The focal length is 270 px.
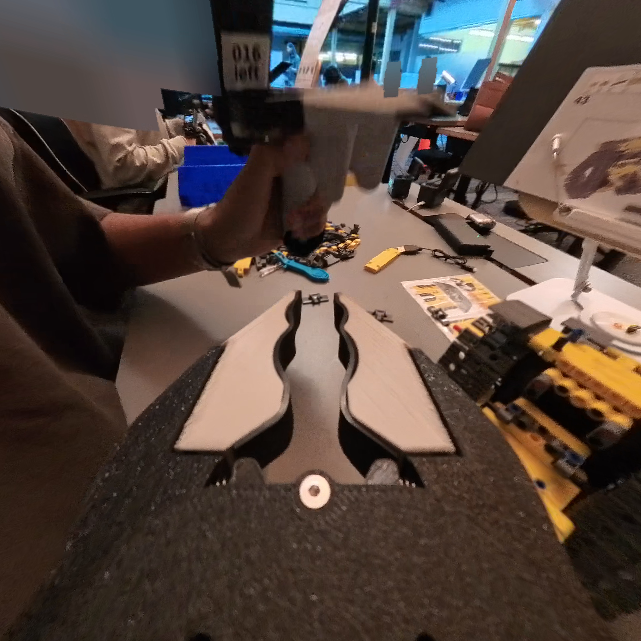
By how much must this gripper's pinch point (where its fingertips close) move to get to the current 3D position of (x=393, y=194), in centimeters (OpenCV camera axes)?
(20.0, -33.2, 58.9)

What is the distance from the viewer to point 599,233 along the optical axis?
0.894 feet

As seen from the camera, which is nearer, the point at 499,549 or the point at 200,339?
the point at 499,549

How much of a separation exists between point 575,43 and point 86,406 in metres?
0.611

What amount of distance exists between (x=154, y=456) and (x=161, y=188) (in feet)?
3.980

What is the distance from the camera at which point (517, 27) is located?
456.9 cm

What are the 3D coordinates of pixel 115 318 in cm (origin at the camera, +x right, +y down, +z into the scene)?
(-25.5, -0.3, 33.4)

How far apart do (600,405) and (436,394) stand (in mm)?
126

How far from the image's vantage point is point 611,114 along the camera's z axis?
0.272 m

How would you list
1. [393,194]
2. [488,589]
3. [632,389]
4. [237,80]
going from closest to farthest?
[488,589], [632,389], [237,80], [393,194]

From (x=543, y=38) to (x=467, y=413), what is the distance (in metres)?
0.502

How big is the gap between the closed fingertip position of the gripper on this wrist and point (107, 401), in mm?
228

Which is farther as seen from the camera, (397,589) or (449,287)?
(449,287)

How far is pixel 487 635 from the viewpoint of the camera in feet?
0.121

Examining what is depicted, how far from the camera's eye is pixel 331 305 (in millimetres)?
375

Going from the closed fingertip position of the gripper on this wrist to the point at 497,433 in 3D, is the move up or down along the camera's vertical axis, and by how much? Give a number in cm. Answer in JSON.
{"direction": "down", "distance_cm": 4.3}

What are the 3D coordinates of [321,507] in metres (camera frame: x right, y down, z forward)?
(0.000, 0.036, 0.051)

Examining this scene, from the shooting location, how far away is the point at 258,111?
6.21 inches

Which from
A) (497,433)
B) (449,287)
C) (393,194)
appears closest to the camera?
(497,433)

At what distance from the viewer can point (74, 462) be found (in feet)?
0.626

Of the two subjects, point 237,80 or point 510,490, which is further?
point 237,80

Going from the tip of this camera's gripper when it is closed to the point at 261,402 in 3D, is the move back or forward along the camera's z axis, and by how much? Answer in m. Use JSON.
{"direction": "back", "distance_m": 0.078}

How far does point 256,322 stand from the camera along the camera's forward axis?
10.8 centimetres

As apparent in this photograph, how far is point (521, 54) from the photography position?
4582 mm

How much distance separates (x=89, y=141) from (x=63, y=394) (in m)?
1.170

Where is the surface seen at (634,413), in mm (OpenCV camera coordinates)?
(152, 45, 130)
